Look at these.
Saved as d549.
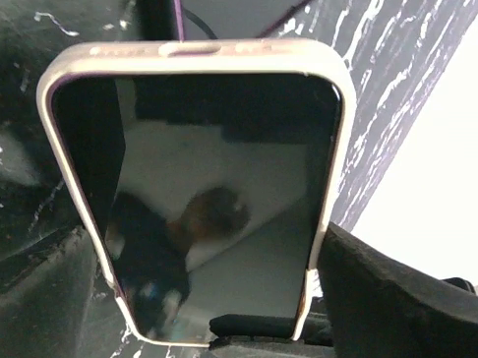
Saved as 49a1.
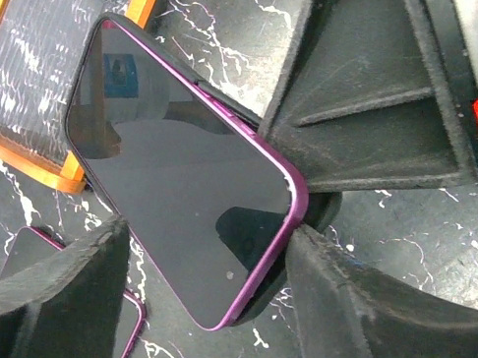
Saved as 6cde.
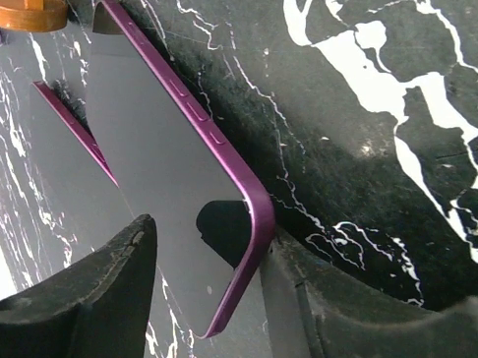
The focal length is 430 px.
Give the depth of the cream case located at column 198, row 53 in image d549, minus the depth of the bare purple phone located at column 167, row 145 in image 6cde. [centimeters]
-7.5
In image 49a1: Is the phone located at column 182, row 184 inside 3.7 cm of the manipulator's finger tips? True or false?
true
